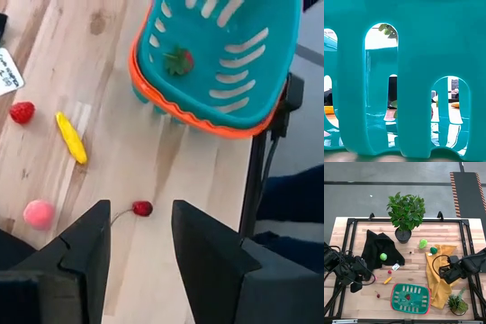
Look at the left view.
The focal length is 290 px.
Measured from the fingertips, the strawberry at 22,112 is 9.9 in away.
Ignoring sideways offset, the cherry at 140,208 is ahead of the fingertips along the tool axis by 8.2 in.
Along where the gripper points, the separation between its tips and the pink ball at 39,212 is 6.8 in.
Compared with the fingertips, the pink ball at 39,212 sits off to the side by 3.7 in to the left.
